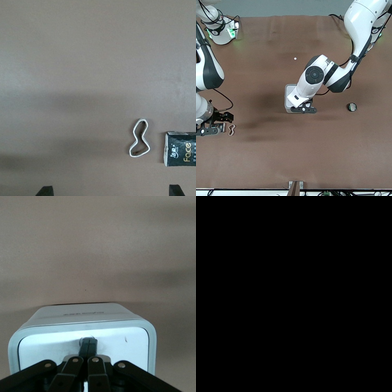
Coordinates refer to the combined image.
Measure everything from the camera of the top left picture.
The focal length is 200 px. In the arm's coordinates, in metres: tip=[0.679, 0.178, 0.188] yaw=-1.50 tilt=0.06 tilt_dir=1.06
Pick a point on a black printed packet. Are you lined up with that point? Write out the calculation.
Black printed packet: at (188, 148)
Going straight down, the gripper lands at: (123, 142)
Offset right in the picture: about 0.105 m
Offset up in the picture: about -0.005 m
Picture right, in the arm's axes = (cos(yaw), sin(yaw)) = (cos(-1.50), sin(-1.50)) = (0.071, -0.997)
Picture up, in the arm's axes = (-sin(yaw), cos(yaw)) = (0.997, 0.071)
Move = offset right * picture right + offset up * picture up = 0.105 * (0.071, -0.997) + (-0.005) * (0.997, 0.071) = (0.002, -0.105) m
Target = tip + move = (0.679, 0.178) + (0.002, -0.105) = (0.681, 0.073) m
Distance to move = sqrt(0.002^2 + (-0.105)^2) = 0.105 m
Lined up (within 0.02 m)? 0.105 >= 0.02, so no
